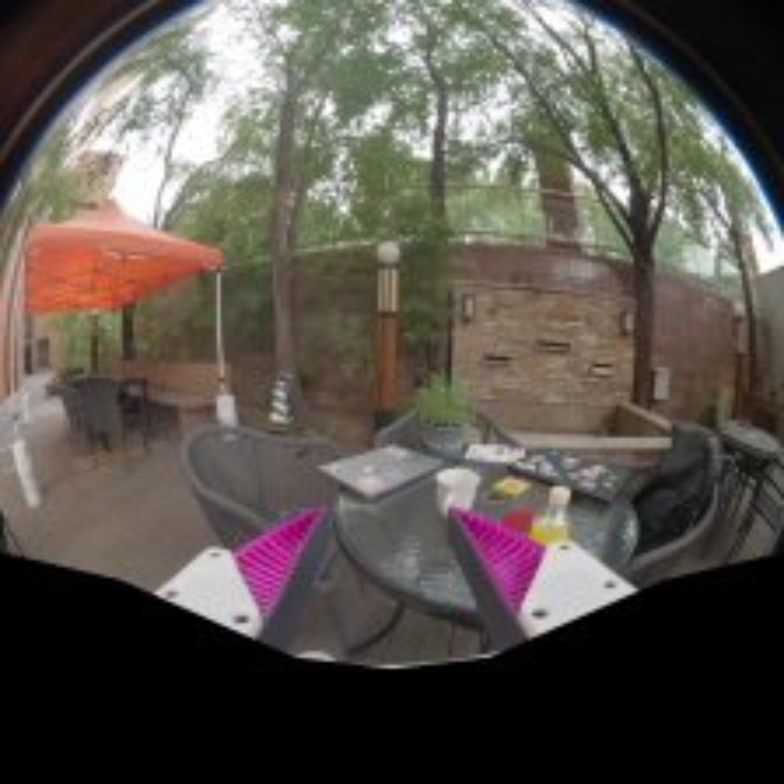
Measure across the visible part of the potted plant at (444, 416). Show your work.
Physical size ≈ 15.5 cm
Edges: (421, 422), (469, 410)
Size in the image = √((469 - 421)² + (422 - 410)²) = 49 px
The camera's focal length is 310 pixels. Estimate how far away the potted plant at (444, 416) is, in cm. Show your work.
Depth = focal length × physical size / size in the image = 310 × 15.5 / 49 = 98.1 cm
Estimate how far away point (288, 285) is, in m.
3.27
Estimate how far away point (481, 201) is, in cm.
303.6
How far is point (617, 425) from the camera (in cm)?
298.9
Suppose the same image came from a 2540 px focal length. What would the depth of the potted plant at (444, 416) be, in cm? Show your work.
Depth = focal length × physical size / size in the image = 2540 × 15.5 / 49 = 803.5 cm
